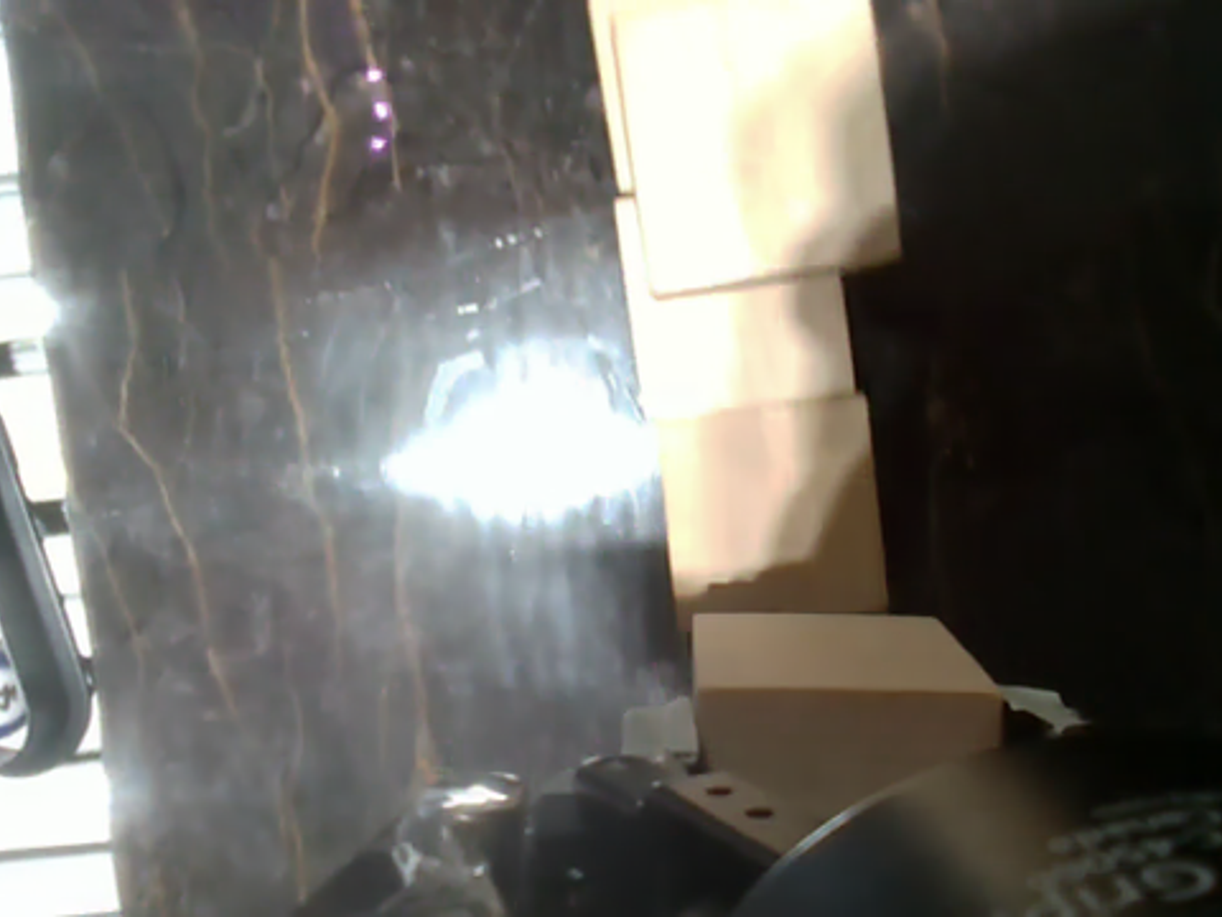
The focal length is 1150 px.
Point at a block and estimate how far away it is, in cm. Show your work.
Location: (754, 110)
Edges: (630, 154), (885, 118)
Size in the image = √((885 - 630)² + (154 - 118)²) = 258 px
Actual size ≈ 4.7 cm
Depth = focal length × actual size / size in the image = 1150 × 4.7 / 258 = 20.9 cm
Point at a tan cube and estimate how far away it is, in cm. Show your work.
Location: (765, 467)
Edges: (669, 524), (876, 502)
Size in the image = √((876 - 669)² + (524 - 502)²) = 208 px
Actual size ≈ 4.8 cm
Depth = focal length × actual size / size in the image = 1150 × 4.8 / 208 = 26.5 cm
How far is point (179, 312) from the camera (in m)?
0.315
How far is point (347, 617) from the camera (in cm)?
31.9
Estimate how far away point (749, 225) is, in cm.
21.4
